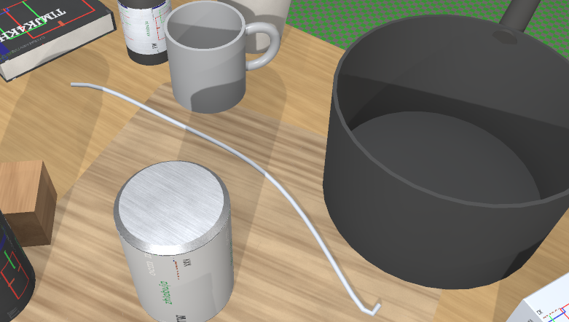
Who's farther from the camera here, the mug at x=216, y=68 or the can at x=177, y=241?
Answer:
mug
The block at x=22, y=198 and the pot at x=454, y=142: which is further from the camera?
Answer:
pot
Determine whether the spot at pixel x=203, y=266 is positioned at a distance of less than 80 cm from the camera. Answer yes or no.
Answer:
Yes.
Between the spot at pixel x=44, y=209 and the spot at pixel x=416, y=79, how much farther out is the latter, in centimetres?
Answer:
8.5
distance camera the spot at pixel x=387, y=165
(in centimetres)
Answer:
54.4
